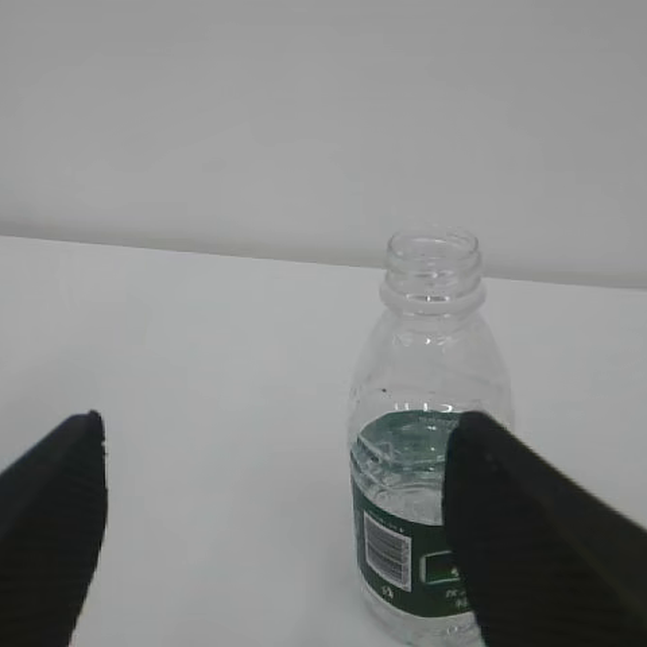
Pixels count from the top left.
How far does the hand have to reach forward to get level with the bottle at pixel (x=430, y=364)? Round it. Say it as you would aloud.
Nine centimetres
Tell me whether the bottle at pixel (x=430, y=364) is left or right of the end effector.
Right
